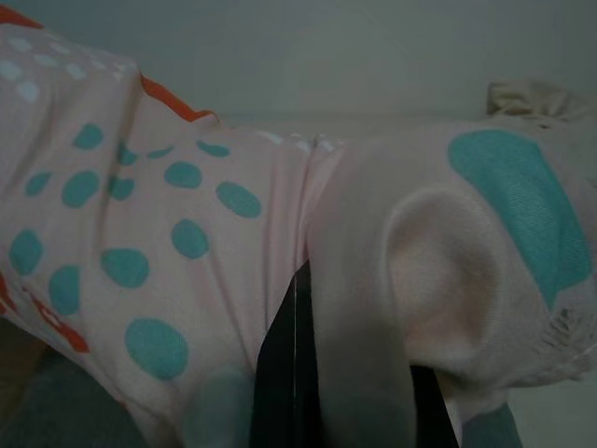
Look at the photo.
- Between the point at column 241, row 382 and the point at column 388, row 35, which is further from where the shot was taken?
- Farther: the point at column 388, row 35
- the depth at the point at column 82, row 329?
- 3.7 in, roughly.
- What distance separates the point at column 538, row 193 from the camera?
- Maybe 2.8 in.
